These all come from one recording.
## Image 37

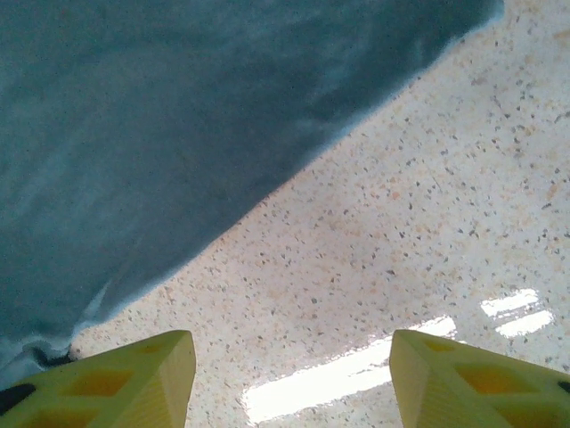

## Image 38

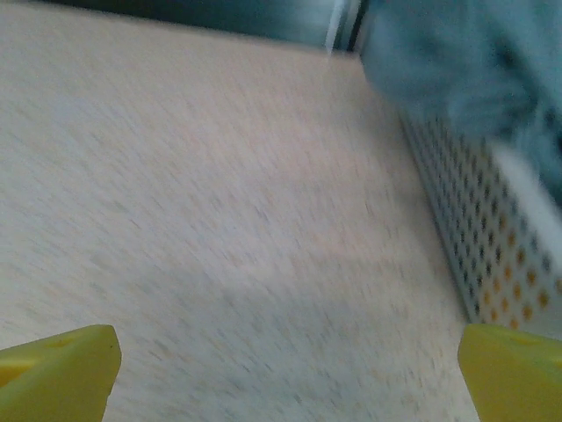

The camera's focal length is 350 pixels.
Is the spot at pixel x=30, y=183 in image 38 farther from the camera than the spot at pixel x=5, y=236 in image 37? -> nope
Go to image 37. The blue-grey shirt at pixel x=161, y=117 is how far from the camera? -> 23.4 cm
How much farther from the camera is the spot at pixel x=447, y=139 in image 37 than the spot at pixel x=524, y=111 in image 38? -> 3.6 cm
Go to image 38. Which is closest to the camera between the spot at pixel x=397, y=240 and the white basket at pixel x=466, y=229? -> the white basket at pixel x=466, y=229
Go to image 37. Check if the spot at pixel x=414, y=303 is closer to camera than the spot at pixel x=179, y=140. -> yep
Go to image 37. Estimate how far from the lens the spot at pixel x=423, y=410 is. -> 7.2 cm
